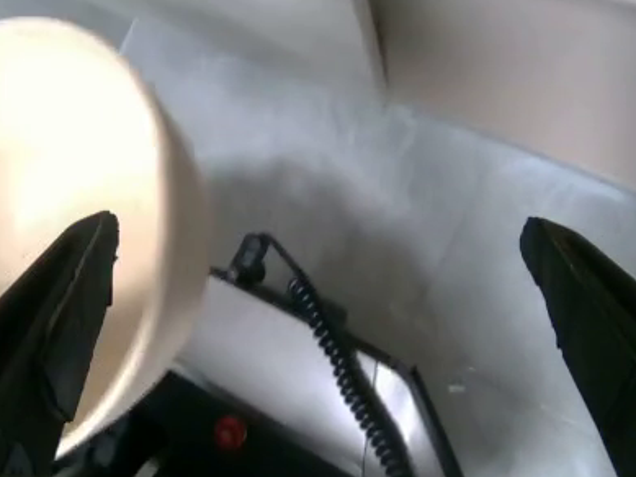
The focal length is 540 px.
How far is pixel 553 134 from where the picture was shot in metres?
0.525

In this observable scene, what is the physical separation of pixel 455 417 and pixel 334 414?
0.266 meters

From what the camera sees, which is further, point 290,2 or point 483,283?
point 483,283

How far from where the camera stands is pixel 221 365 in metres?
0.483

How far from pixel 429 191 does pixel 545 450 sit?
332 millimetres

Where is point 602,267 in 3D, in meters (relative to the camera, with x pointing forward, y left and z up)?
(0.120, -0.061, -0.006)

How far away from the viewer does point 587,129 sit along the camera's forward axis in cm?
51.6

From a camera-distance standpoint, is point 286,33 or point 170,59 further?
point 170,59

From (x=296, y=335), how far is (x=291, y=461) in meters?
0.112

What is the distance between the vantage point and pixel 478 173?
67.3 centimetres

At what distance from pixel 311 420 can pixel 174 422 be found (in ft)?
0.445

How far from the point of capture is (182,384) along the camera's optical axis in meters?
0.493

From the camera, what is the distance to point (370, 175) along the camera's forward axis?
0.707 metres

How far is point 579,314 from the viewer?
118 millimetres

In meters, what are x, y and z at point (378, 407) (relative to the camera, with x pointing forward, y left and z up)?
(0.444, -0.049, -0.139)

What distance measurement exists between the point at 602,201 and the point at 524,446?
0.297 metres

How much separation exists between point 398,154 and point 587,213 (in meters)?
0.231

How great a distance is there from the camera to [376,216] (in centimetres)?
70.1

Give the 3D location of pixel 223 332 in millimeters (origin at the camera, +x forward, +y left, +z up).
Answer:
(484, 87, -85)

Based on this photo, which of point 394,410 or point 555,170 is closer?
point 394,410

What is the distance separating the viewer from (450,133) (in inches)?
26.94
